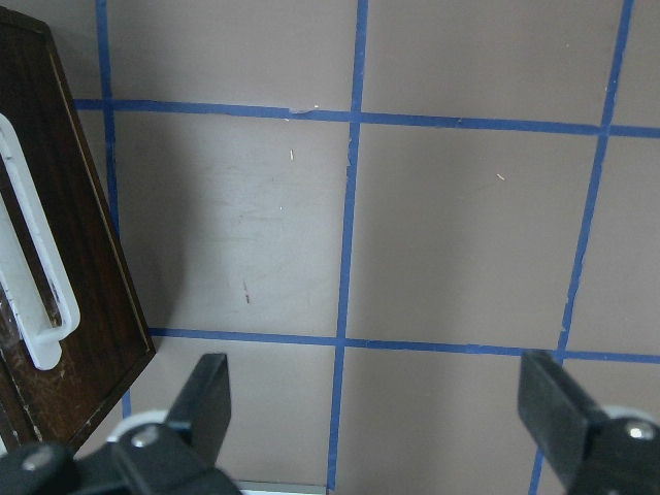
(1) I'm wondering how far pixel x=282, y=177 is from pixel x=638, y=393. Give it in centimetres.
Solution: 45.6 cm
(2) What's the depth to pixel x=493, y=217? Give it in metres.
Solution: 0.484 m
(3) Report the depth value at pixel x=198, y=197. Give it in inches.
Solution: 19.1 in
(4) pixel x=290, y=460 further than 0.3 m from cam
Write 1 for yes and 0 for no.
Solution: 1
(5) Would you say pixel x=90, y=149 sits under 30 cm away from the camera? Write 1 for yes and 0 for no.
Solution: 0
